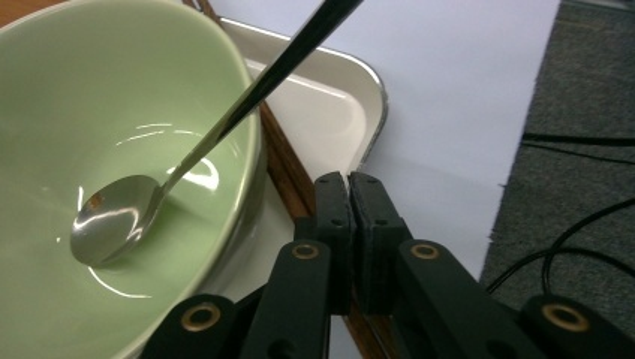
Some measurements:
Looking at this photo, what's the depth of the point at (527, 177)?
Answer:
Maybe 786 millimeters.
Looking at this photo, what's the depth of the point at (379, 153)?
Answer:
Maybe 149 millimeters.
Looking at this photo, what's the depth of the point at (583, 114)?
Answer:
Maybe 826 millimeters.
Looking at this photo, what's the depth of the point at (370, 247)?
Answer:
Maybe 75 millimeters.
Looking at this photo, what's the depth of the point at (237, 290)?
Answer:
Maybe 130 millimeters.
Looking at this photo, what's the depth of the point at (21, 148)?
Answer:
Maybe 125 millimeters.
